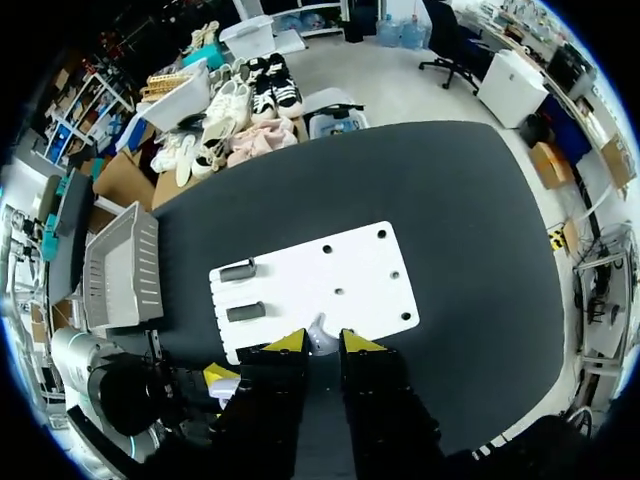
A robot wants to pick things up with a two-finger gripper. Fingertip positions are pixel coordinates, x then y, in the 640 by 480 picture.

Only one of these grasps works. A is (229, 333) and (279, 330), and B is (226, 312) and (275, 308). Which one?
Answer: B

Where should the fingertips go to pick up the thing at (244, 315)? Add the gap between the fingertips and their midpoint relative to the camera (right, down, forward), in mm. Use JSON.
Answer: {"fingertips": [[247, 297], [254, 325]], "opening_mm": 42, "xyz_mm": [-108, 89, 287]}

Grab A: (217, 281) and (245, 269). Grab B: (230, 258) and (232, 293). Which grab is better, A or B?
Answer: B

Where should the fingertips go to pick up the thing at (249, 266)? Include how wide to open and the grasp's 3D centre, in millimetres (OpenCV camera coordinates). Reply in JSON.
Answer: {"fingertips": [[240, 259], [246, 286]], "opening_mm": 43, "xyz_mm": [-122, 33, 299]}

